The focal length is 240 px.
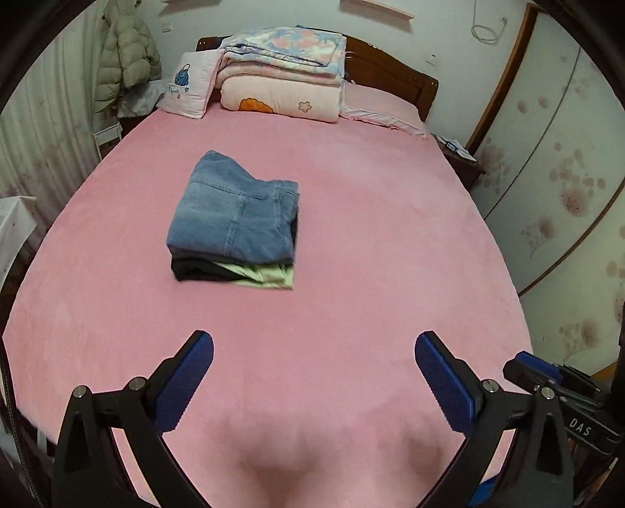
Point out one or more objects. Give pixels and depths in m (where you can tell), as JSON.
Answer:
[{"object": "wardrobe", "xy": [566, 176]}, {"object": "nightstand", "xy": [461, 160], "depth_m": 1.443}, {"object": "light green garment", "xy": [270, 276], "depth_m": 0.495}, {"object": "wooden headboard", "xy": [395, 74], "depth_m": 1.254}, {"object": "padded coat", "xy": [125, 59]}, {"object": "black garment", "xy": [199, 270], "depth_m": 0.473}]

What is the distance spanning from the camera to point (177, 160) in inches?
28.44

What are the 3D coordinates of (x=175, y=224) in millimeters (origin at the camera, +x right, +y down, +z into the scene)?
(-279, -81, 435)

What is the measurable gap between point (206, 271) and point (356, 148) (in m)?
0.859

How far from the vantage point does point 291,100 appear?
998 mm

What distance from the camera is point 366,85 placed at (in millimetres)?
1335

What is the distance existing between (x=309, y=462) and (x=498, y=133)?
7.864 feet

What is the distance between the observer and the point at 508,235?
1.307 metres

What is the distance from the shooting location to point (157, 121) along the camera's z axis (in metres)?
0.888

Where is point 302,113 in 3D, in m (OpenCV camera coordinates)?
(-0.047, -0.768, 1.062)

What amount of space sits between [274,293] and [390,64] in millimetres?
1755

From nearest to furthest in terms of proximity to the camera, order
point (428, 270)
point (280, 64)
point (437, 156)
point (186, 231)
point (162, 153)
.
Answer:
point (186, 231) → point (428, 270) → point (162, 153) → point (280, 64) → point (437, 156)

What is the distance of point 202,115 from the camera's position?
0.947 m

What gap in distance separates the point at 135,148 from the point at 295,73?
0.814 meters

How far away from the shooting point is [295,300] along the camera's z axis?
1.644 feet

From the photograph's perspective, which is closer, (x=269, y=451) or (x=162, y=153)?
(x=269, y=451)

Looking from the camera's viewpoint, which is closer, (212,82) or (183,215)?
(183,215)

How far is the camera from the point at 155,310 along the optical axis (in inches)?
16.51
